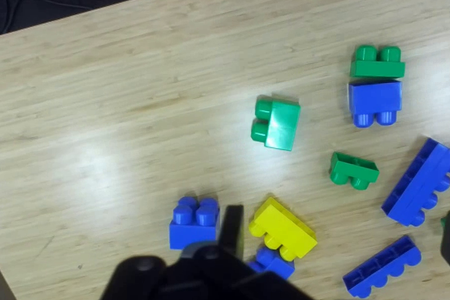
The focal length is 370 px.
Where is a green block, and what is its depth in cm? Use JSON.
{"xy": [355, 171], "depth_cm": 51.4}
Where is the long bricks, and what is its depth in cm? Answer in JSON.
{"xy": [424, 186], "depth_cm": 53.0}
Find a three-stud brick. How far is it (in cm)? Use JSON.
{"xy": [284, 227], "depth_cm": 54.3}
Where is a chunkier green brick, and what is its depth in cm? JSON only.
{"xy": [283, 126], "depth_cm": 49.1}
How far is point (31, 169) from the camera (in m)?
0.534
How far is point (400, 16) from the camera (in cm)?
47.7
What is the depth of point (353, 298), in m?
0.629
